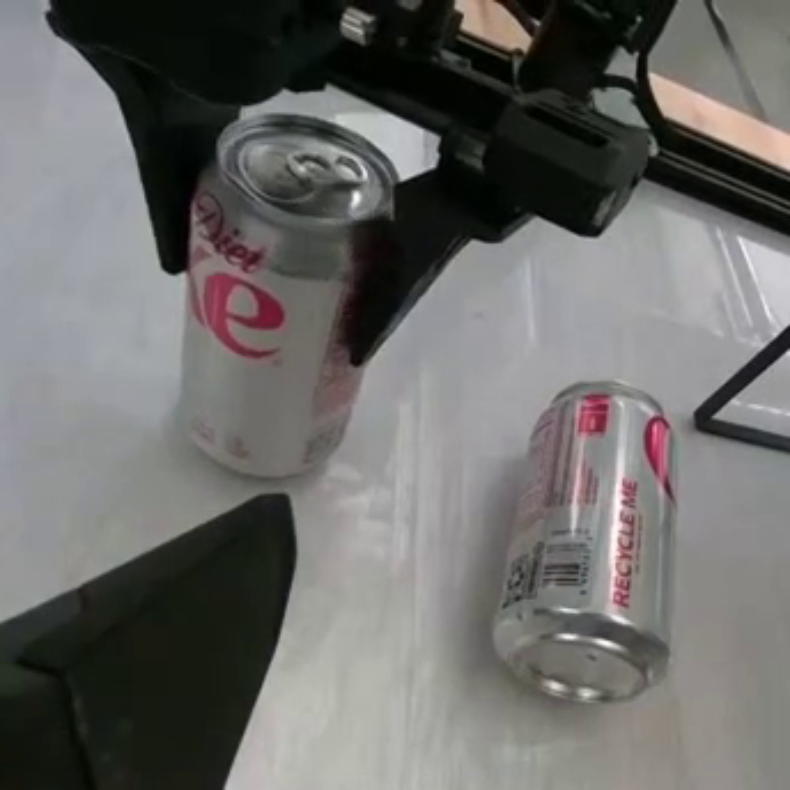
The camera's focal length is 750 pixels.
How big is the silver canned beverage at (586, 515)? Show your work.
Actual span ≈ 12.6 cm
Edge pixels: (579, 699), (592, 382)
Apparent span = √((592 - 579)² + (699 - 382)²) = 317 px
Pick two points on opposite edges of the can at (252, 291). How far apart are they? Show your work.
Actual span ≈ 5.0 cm
Edge pixels: (186, 279), (346, 308)
Apparent span = √((346 - 186)² + (308 - 279)²) = 163 px
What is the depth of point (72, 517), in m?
0.257
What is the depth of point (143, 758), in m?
0.069
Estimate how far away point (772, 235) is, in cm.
60.3
